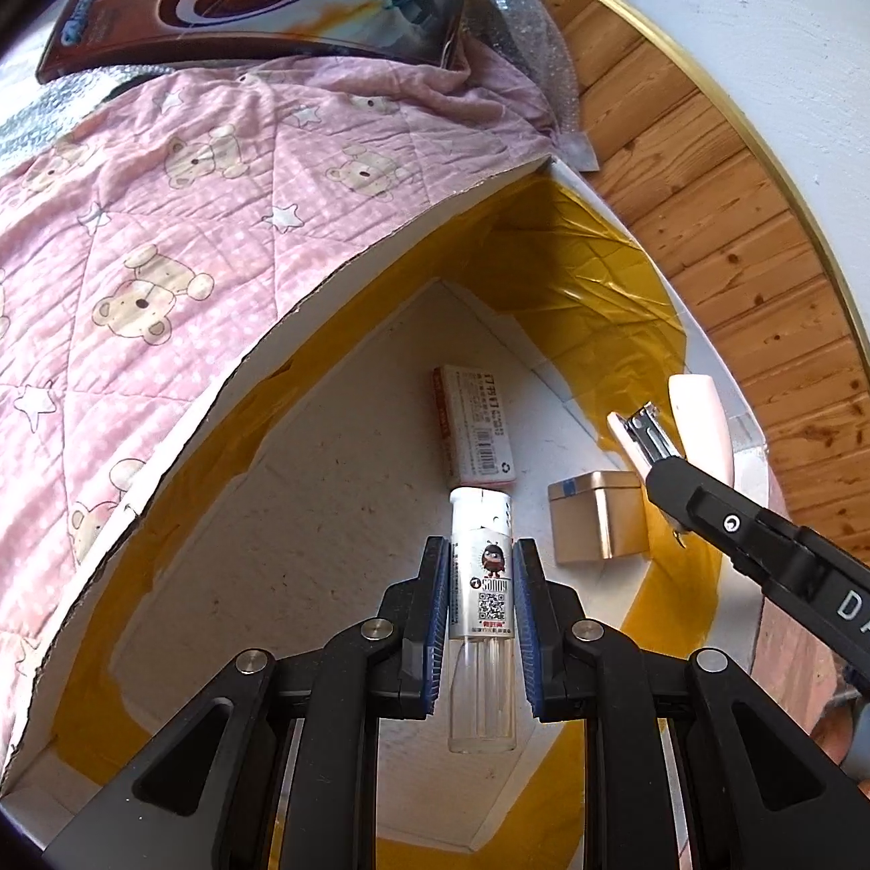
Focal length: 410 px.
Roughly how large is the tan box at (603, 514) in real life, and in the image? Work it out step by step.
Actual size: about 5.8 cm
Opposite edges: (551, 521), (644, 510)
Apparent size = sqrt((644 - 551)^2 + (521 - 510)^2) = 94 px
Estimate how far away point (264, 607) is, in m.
0.15
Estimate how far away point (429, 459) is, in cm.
22.0
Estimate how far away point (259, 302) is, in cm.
18.7
